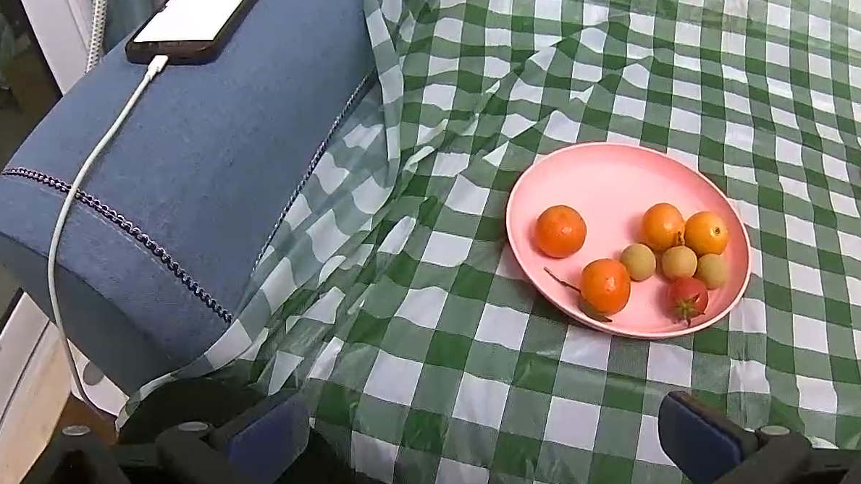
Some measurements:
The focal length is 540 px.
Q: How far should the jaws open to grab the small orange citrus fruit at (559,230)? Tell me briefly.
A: I'd say 3.8 cm.
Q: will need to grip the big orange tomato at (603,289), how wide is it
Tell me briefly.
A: 3.5 cm wide.
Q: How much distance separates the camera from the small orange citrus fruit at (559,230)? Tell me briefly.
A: Roughly 39.0 cm.
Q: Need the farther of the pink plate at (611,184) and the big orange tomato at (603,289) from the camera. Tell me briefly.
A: I'd go with the pink plate.
